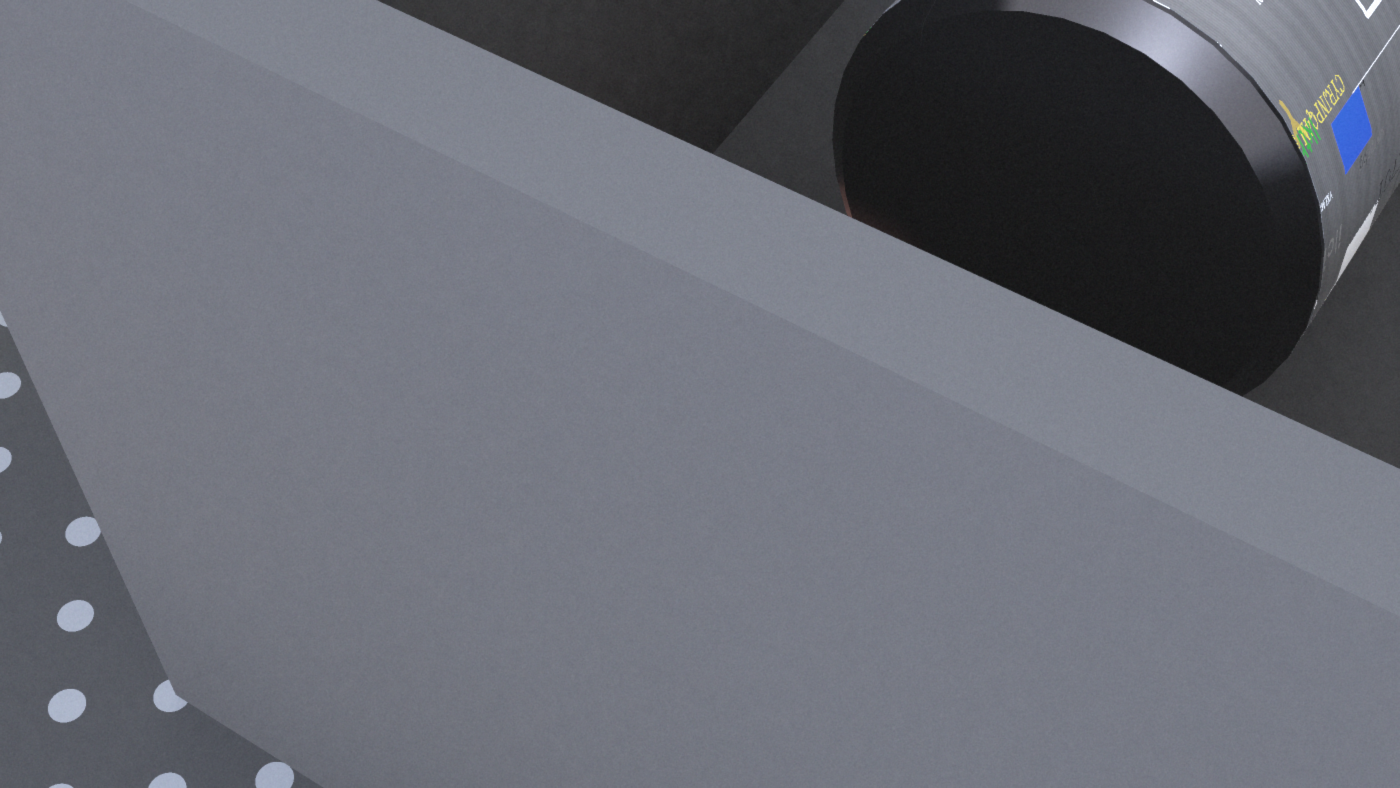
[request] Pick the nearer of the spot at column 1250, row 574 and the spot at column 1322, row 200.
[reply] the spot at column 1250, row 574
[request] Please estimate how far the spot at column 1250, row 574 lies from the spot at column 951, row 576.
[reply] 0.028 meters
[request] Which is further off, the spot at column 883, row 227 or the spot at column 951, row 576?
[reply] the spot at column 883, row 227
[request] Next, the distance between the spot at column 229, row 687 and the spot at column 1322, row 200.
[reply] 0.175 meters
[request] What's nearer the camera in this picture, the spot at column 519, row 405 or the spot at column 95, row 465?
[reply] the spot at column 519, row 405
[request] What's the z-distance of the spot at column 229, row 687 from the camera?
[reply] 0.290 meters
